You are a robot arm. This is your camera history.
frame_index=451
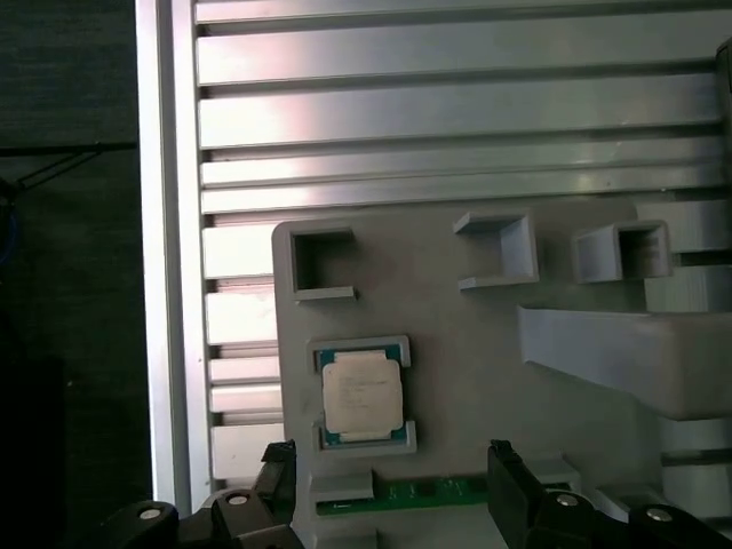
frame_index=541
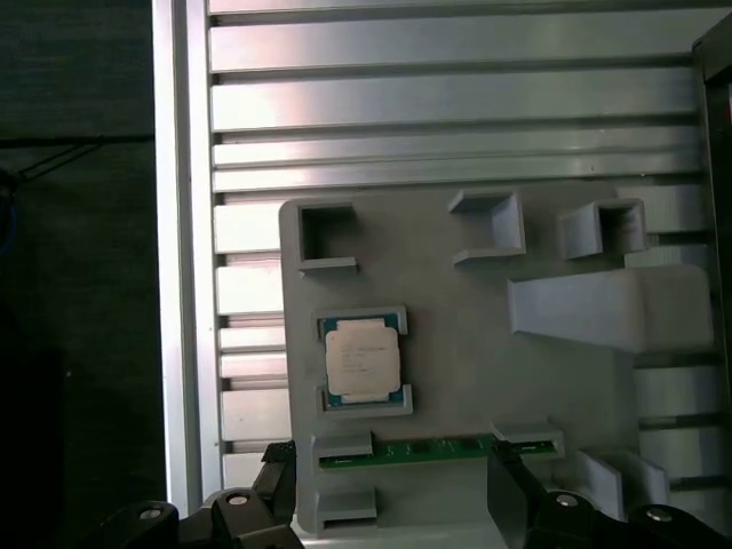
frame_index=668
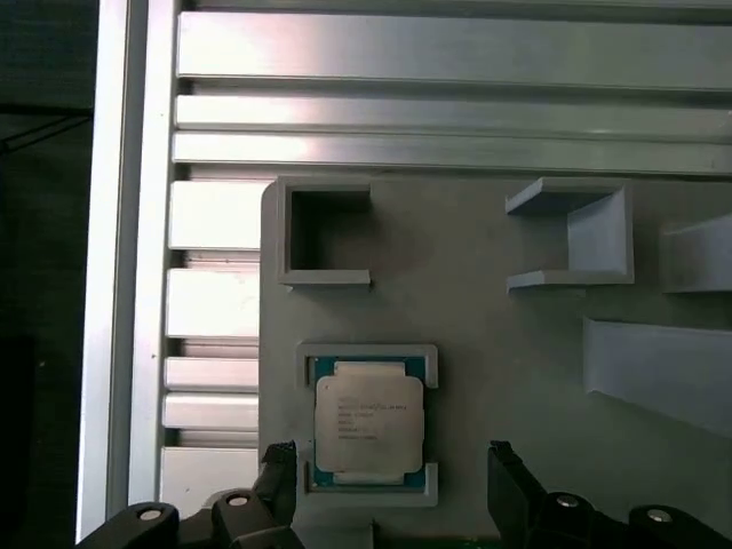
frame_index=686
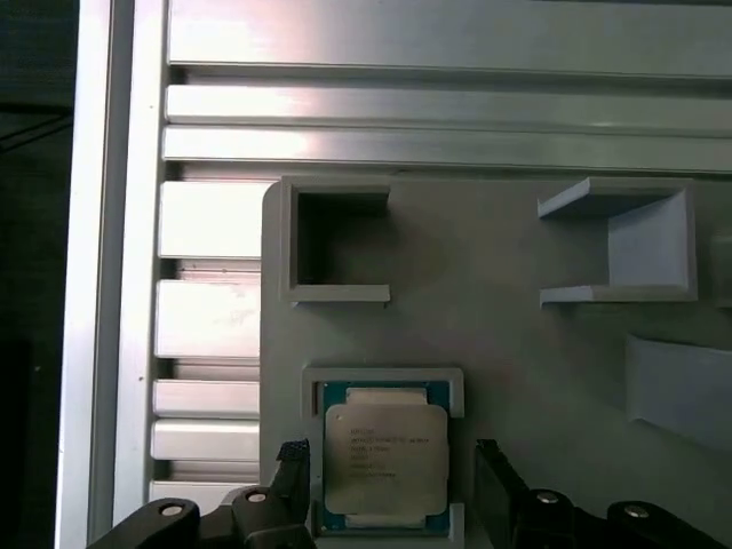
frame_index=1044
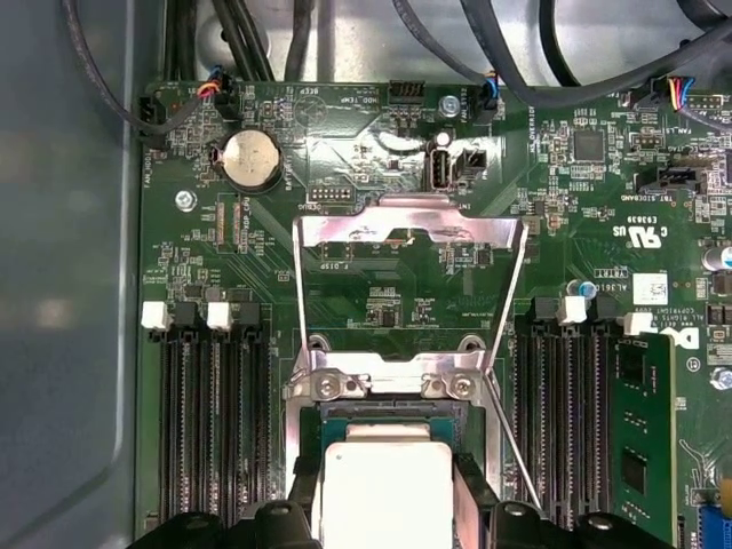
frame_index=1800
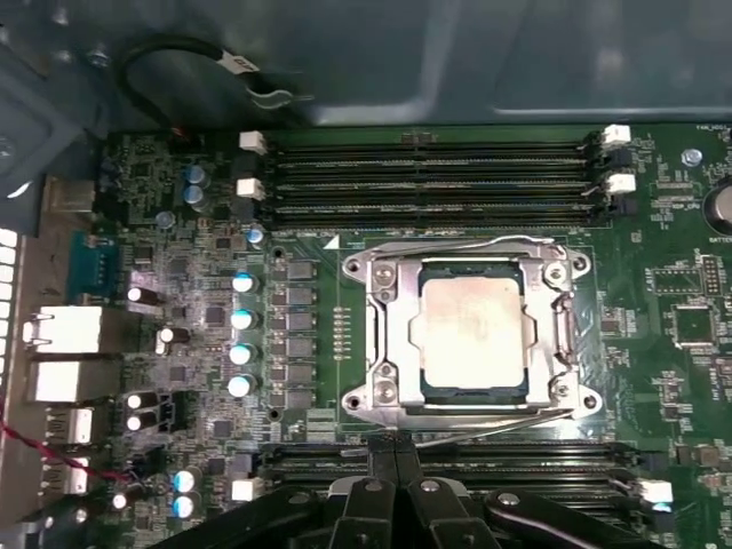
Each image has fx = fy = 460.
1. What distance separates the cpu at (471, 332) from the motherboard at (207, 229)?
Looks like 119 mm.
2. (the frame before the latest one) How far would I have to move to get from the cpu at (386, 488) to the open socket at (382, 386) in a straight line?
Around 33 mm.
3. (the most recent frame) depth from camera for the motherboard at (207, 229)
It's about 195 mm away.
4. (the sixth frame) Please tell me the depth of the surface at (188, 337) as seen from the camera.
186 mm.
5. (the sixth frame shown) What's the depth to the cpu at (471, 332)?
Looks like 177 mm.
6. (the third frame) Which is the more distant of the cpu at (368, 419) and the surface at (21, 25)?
I think the surface at (21, 25).
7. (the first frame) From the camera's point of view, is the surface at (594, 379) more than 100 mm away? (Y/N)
Y
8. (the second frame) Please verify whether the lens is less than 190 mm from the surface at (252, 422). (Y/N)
N
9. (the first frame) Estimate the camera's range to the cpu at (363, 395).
Estimated at 248 mm.
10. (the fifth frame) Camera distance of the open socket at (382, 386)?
Looks like 155 mm.
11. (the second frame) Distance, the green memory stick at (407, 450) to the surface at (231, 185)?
Looks like 199 mm.
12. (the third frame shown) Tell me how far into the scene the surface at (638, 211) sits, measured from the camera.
Looks like 200 mm.
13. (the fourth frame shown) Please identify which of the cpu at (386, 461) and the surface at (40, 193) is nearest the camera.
The cpu at (386, 461) is in front.
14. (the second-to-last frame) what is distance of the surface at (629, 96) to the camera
The camera is 167 mm from the surface at (629, 96).
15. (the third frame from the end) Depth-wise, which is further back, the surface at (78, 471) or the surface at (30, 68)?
It's the surface at (30, 68).
